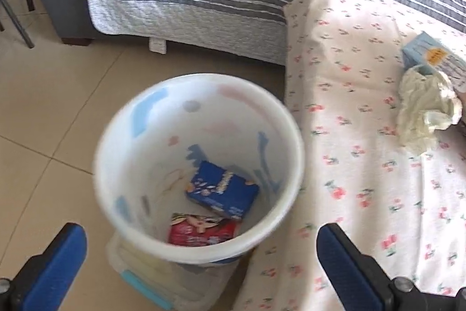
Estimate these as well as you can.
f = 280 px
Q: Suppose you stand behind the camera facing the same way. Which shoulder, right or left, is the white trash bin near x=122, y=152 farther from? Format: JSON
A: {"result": "right"}
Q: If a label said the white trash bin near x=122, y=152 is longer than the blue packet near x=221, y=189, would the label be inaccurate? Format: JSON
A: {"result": "no"}
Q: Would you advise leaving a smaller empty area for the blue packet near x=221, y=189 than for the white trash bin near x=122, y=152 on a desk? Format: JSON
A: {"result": "yes"}
